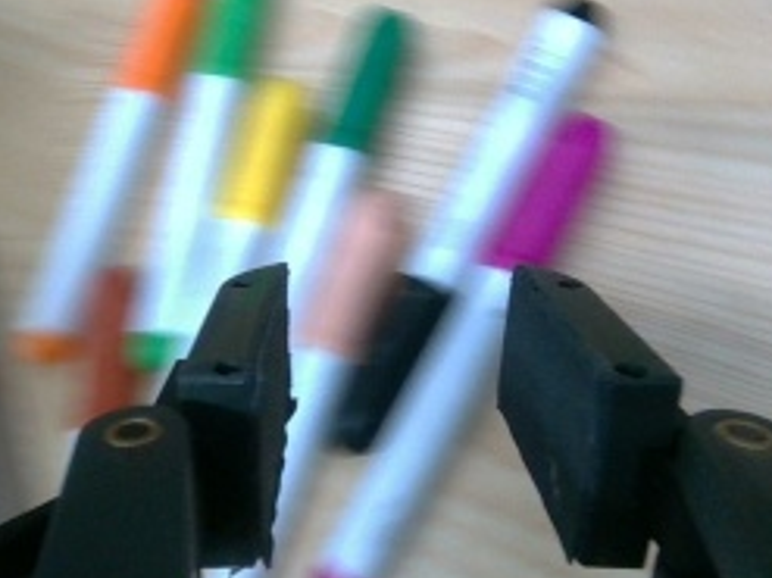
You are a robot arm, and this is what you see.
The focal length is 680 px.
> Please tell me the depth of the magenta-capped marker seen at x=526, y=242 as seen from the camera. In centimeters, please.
Maybe 16.5 cm.
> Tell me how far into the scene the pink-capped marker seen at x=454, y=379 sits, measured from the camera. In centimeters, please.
The depth is 16.2 cm.
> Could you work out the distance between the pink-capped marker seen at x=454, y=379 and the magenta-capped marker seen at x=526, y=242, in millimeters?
Roughly 38 mm.
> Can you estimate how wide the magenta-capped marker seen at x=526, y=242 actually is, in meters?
Around 0.014 m, I'd say.
